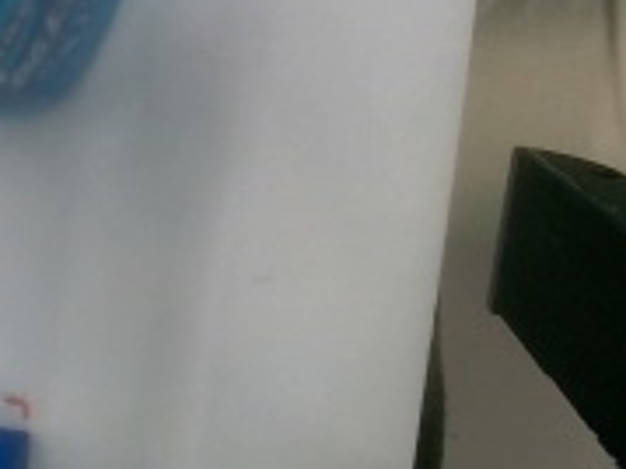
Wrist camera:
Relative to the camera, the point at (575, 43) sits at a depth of 40.5cm.
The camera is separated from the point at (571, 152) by 40.1cm.
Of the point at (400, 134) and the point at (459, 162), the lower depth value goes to the point at (400, 134).
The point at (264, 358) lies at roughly 28.1cm from the camera.
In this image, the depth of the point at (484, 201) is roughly 41.5cm.
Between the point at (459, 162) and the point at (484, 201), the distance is 2.4cm.
